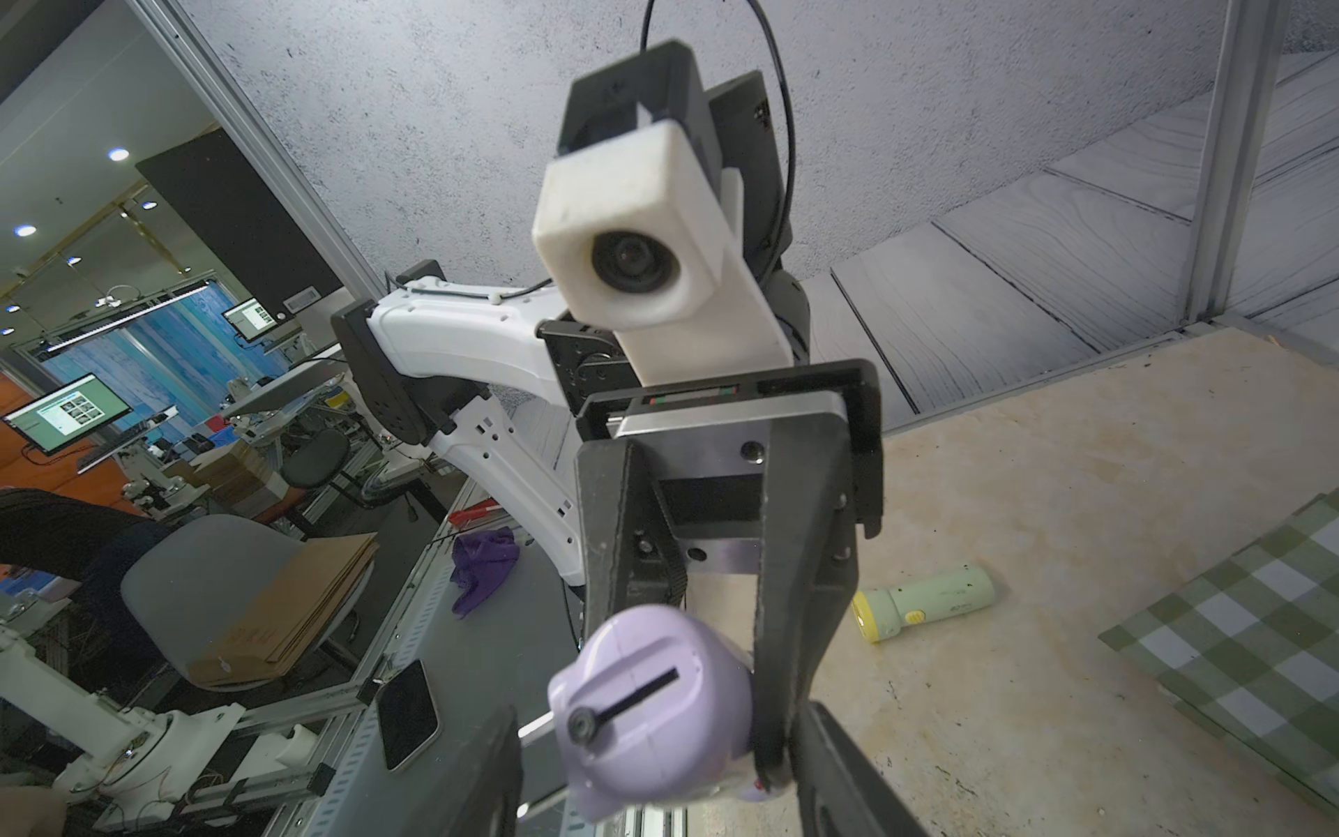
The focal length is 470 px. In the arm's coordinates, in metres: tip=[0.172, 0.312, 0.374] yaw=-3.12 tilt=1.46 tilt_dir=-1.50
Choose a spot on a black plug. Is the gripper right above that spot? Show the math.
Black plug: pixel (583, 724)
Going straight down, the gripper lands at: (664, 713)
Error right in the image ~ -0.012 m
Error up in the image ~ -0.005 m
Image right, in the arm's axes = (cos(yaw), sin(yaw)) = (cos(-3.12), sin(-3.12)) = (-1.000, -0.022)
Image up, in the arm's axes = (-sin(yaw), cos(yaw)) = (0.022, -1.000)
Move = error right * image right + error up * image up = -0.012 * (-1.000, -0.022) + (-0.005) * (0.022, -1.000) = (0.012, 0.005) m
New position = tip + move = (0.172, 0.312) + (0.012, 0.005) = (0.184, 0.317) m
Length of the move = sqrt(0.012**2 + 0.005**2) = 0.013 m
Lined up (within 0.02 m)? 0.013 < 0.02, so yes
